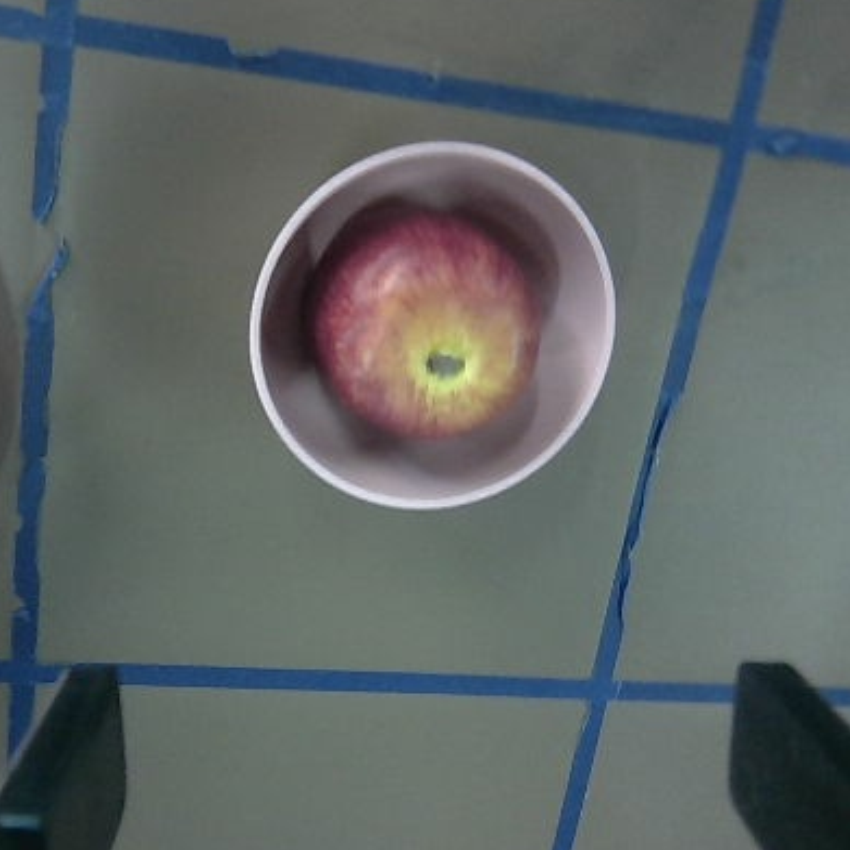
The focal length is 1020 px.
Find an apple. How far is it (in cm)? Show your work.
Position in the image: (422, 311)
Edge pixels: (307, 322), (540, 322)
Size in the image = 540 - 307 = 233 px
True size ~ 7.3 cm
Distance from the camera = focal length * true size / size in the image = 1020 * 7.3 / 233 = 32.0 cm
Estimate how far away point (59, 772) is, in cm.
11.6
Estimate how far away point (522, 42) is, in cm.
35.2
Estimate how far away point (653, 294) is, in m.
0.389
